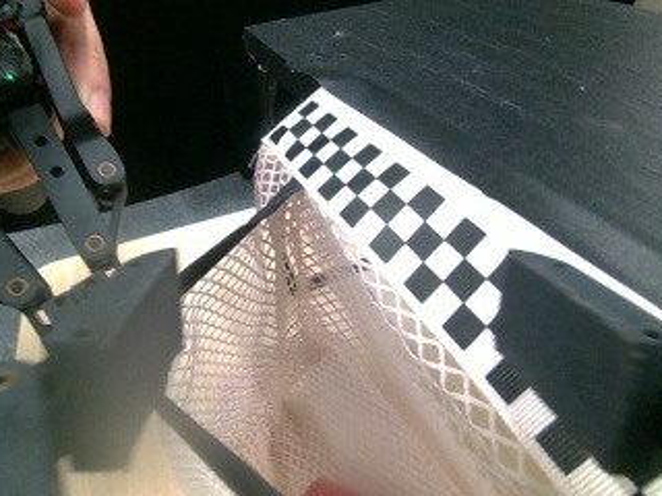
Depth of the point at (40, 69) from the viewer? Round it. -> Close to 5in.
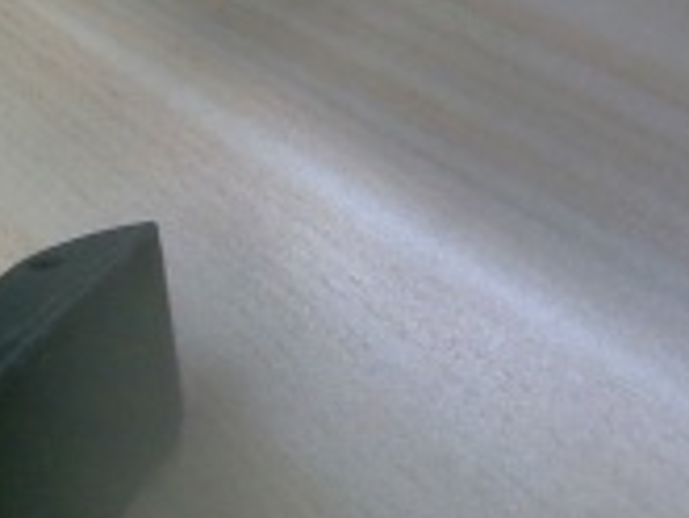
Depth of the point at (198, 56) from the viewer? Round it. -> Close to 5in.
